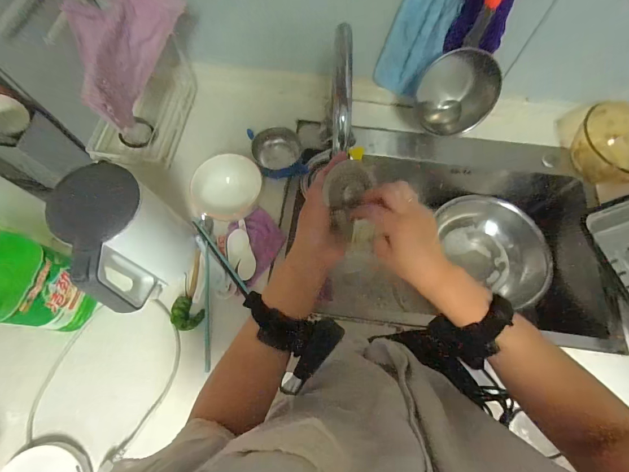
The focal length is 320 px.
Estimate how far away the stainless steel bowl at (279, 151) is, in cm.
70.4
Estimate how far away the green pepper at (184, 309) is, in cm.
59.7
